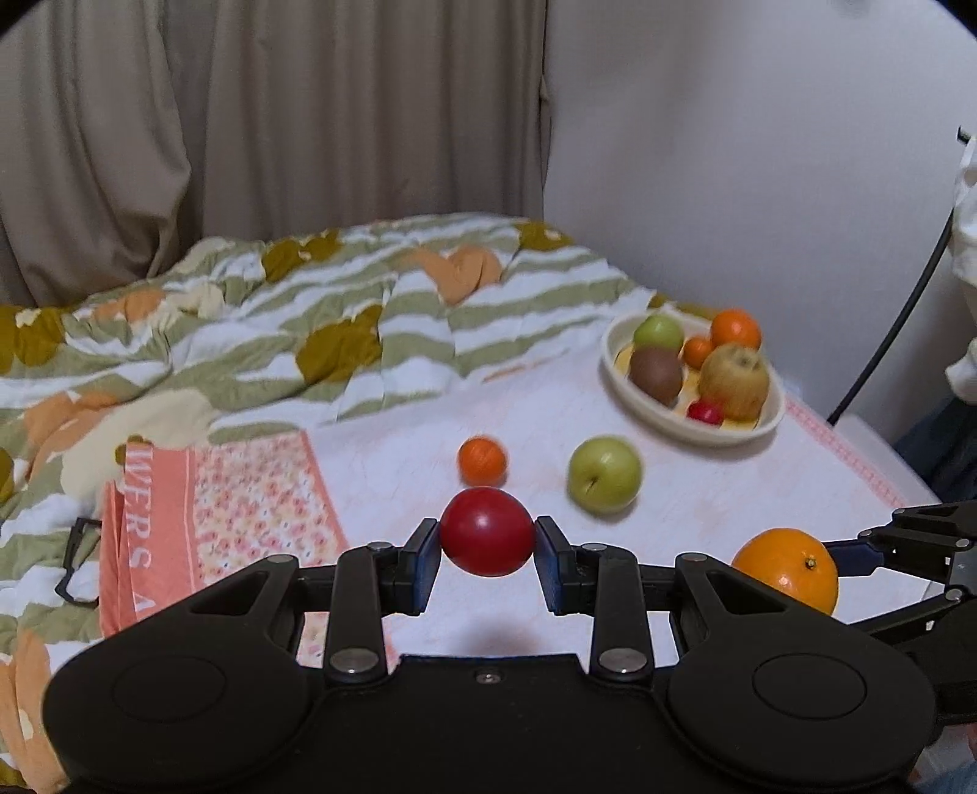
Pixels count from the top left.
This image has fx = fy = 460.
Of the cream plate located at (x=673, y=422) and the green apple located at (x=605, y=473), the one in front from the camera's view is the green apple.
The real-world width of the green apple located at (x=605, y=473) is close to 5.3 centimeters.
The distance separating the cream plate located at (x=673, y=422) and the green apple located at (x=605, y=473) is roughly 10.2 centimeters.
